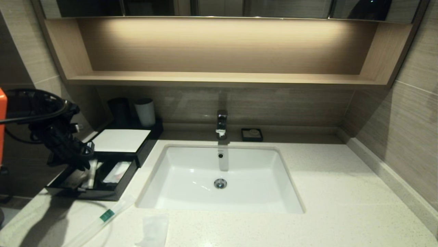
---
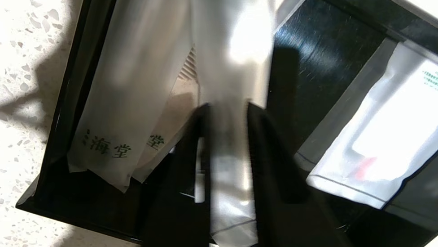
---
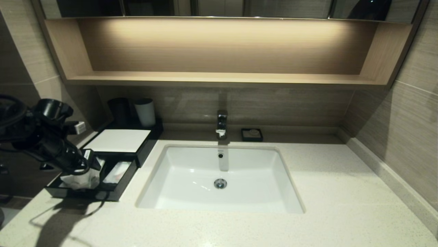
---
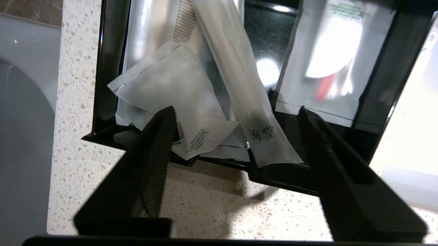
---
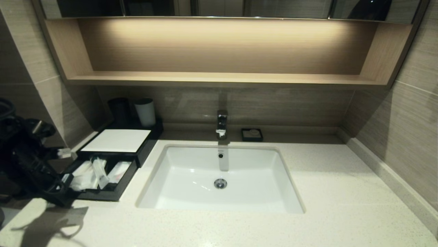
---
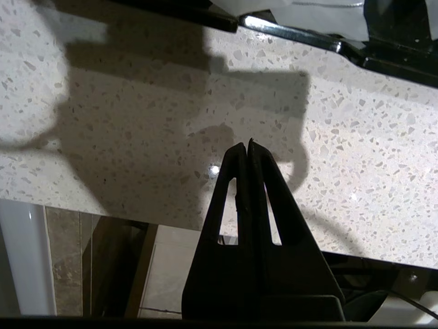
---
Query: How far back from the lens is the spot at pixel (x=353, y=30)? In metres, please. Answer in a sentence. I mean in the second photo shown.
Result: The image puts the spot at pixel (x=353, y=30) at a depth of 0.149 m.
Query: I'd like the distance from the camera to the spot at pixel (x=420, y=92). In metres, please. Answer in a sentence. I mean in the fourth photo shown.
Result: The depth at the spot at pixel (x=420, y=92) is 0.187 m.
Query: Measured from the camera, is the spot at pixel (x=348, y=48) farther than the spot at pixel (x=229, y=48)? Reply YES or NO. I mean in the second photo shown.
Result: YES
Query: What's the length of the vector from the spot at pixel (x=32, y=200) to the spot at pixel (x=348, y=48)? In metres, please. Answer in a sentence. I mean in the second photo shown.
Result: The 3D distance between the spot at pixel (x=32, y=200) and the spot at pixel (x=348, y=48) comes to 0.170 m.
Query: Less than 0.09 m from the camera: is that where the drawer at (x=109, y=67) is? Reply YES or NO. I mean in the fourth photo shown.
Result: NO
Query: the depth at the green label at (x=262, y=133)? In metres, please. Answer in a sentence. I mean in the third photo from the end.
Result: The green label at (x=262, y=133) sits 0.154 m from the camera.
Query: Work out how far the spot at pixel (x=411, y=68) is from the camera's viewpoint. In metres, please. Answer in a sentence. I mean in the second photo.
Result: Looking through the camera, the spot at pixel (x=411, y=68) is about 0.147 m away.
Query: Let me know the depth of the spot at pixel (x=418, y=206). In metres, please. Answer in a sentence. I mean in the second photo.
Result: The camera's distance to the spot at pixel (x=418, y=206) comes out to 0.176 m.
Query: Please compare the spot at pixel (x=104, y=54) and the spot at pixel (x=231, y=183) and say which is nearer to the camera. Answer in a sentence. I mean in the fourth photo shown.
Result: Between the spot at pixel (x=104, y=54) and the spot at pixel (x=231, y=183), the lens is nearest to the spot at pixel (x=104, y=54).
